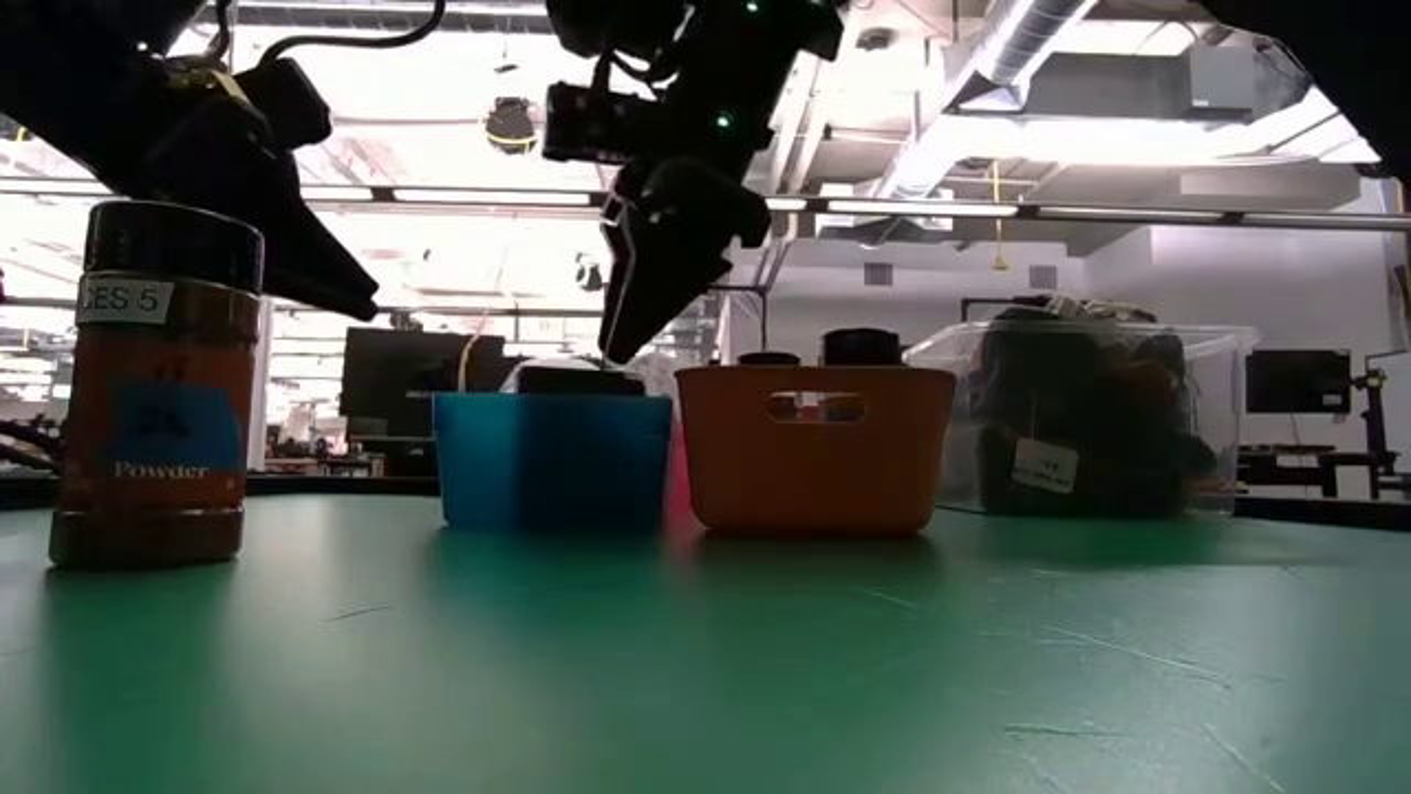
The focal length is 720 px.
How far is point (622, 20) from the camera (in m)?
0.381
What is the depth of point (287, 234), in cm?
37.2
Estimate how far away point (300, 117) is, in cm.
41.2
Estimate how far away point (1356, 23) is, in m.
0.369
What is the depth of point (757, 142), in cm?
38.3
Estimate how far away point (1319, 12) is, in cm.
37.9
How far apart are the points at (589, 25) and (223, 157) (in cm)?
19.3
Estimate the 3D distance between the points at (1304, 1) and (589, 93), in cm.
38.0
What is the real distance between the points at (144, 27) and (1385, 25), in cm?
63.2
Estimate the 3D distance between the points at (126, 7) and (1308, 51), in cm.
62.0
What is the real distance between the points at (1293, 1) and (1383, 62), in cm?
5.5
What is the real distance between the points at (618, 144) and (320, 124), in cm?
20.4
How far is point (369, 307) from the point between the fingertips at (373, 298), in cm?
2.9
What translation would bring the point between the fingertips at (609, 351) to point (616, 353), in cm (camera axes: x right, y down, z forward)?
0.7, 0.3, -2.9
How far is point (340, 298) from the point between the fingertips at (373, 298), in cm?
3.5
